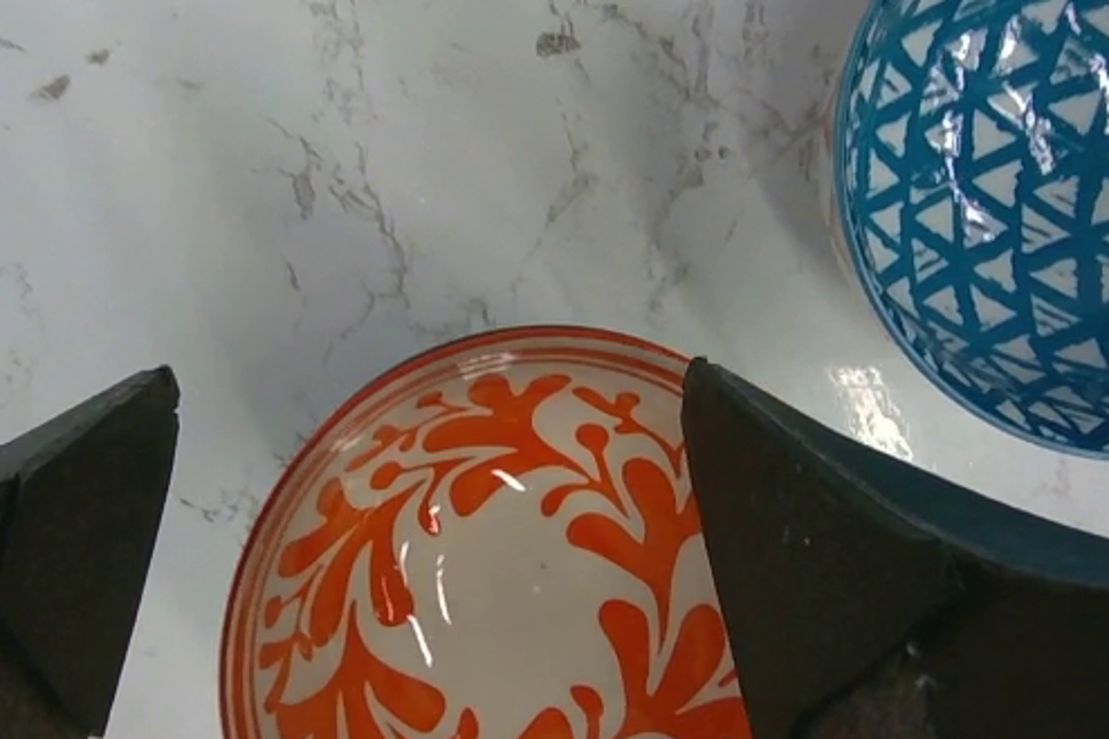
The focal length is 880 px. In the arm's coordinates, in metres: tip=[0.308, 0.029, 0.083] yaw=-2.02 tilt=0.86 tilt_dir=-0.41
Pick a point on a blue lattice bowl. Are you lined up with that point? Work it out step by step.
Blue lattice bowl: at (991, 88)
Going straight down, the gripper lands at: (429, 384)
Offset right in the picture: about 0.129 m
Offset up in the picture: about 0.061 m
Picture right, in the arm's axes = (cos(yaw), sin(yaw)) = (cos(-2.02), sin(-2.02)) = (-0.434, -0.901)
Picture up, in the arm's axes = (-sin(yaw), cos(yaw)) = (0.901, -0.434)
Move = offset right * picture right + offset up * picture up = 0.129 * (-0.434, -0.901) + 0.061 * (0.901, -0.434) = (-0.001, -0.143) m
Goal = tip + move = (0.308, 0.029) + (-0.001, -0.143) = (0.307, -0.114) m
Distance to move = sqrt((-0.001)^2 + (-0.143)^2) = 0.143 m
Lined up (within 0.02 m)? 0.143 >= 0.02, so no
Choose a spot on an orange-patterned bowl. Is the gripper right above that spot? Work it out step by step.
Orange-patterned bowl: at (477, 623)
Going straight down, the gripper lands at: (429, 384)
Offset right in the picture: about 0.007 m
Offset up in the picture: about -0.056 m
Picture right, in the arm's axes = (cos(yaw), sin(yaw)) = (cos(-2.02), sin(-2.02)) = (-0.434, -0.901)
Picture up, in the arm's axes = (-sin(yaw), cos(yaw)) = (0.901, -0.434)
Move = offset right * picture right + offset up * picture up = 0.007 * (-0.434, -0.901) + (-0.056) * (0.901, -0.434) = (-0.053, 0.018) m
Goal = tip + move = (0.308, 0.029) + (-0.053, 0.018) = (0.255, 0.047) m
Distance to move = sqrt((-0.053)^2 + 0.018^2) = 0.056 m
Lined up (within 0.02 m)? 0.056 >= 0.02, so no
